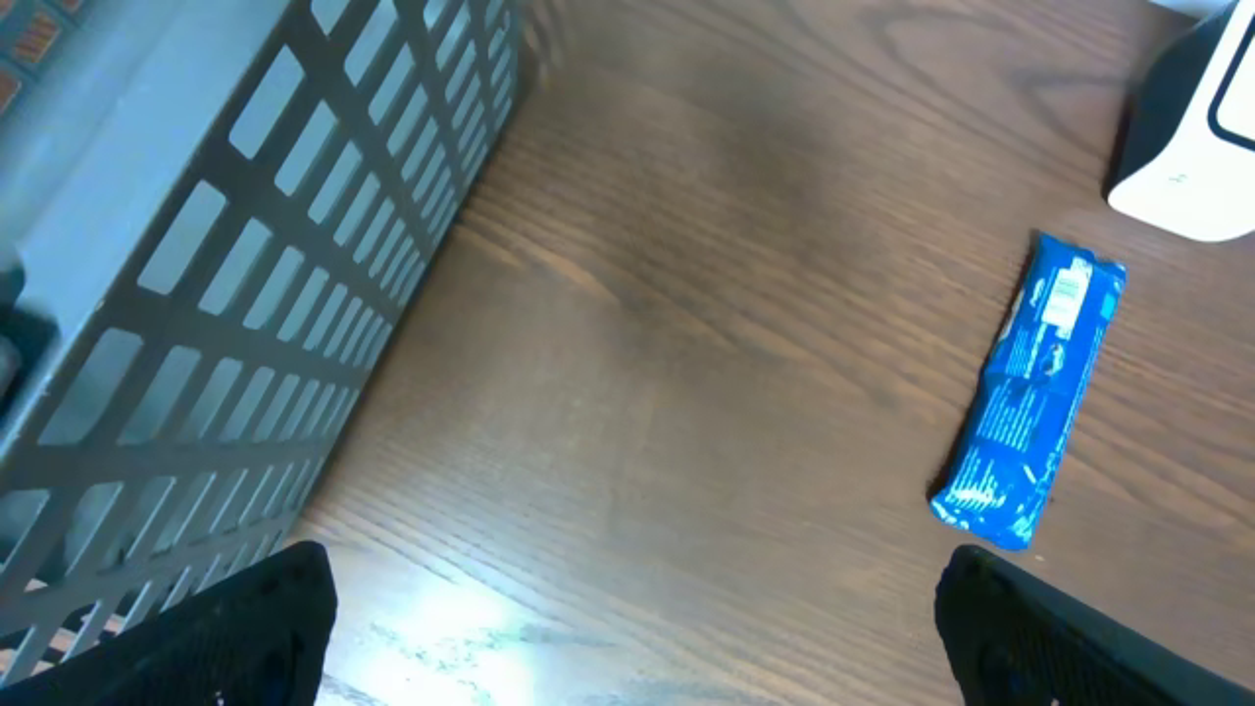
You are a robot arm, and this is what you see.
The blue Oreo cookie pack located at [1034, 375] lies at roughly 37 cm from the camera.
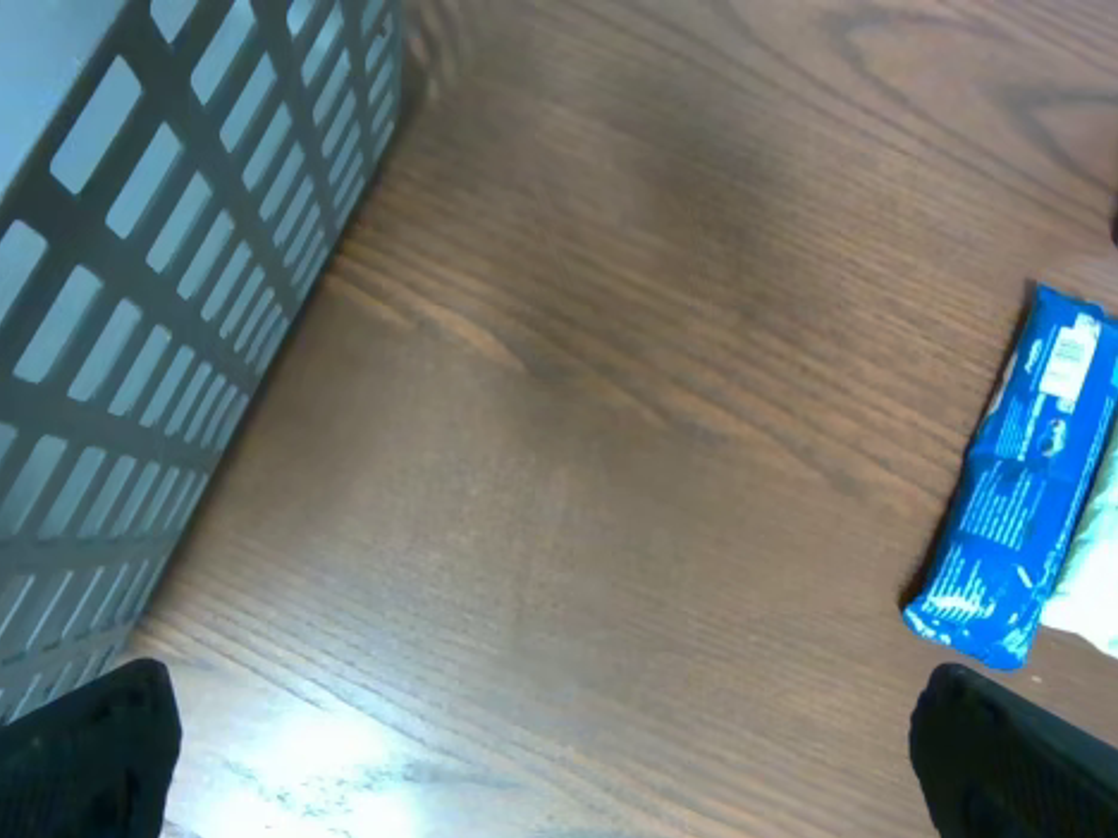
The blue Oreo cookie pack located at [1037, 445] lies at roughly 37 cm from the camera.
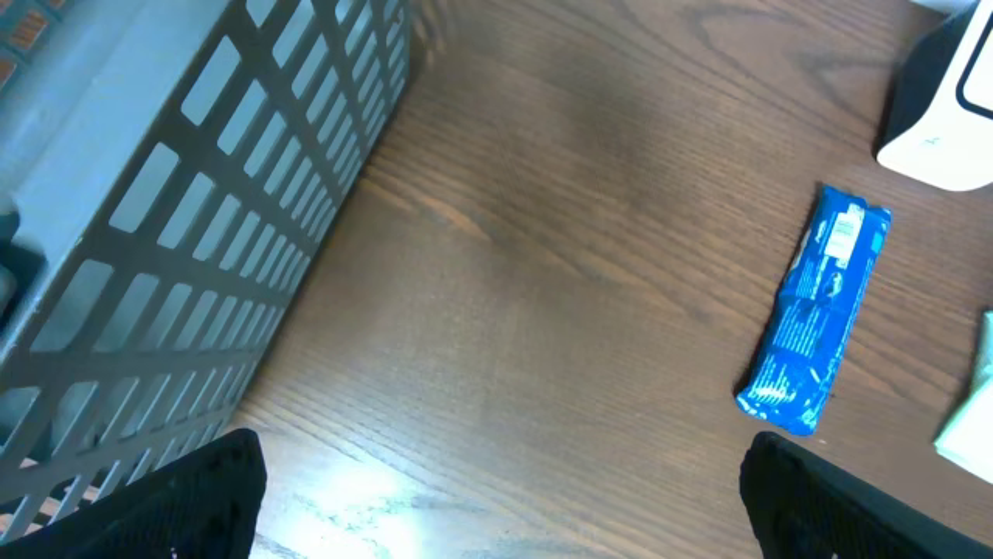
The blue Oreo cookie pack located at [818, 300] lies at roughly 37 cm from the camera.
